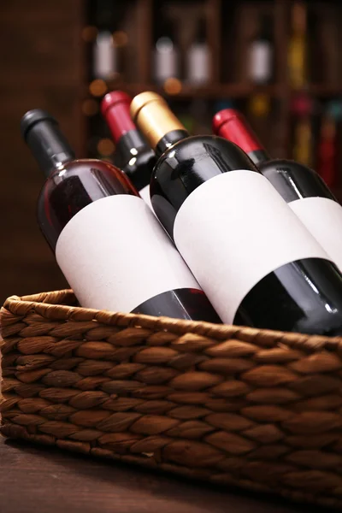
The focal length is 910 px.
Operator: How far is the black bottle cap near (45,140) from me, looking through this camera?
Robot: 80.9 cm
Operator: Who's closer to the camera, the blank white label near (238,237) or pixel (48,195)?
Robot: the blank white label near (238,237)
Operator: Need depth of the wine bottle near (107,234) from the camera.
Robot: 68.8 cm
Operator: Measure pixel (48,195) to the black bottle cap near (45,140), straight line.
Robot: 8.8 cm
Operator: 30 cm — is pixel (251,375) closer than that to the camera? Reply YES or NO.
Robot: NO
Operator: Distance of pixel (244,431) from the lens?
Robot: 59.5 cm
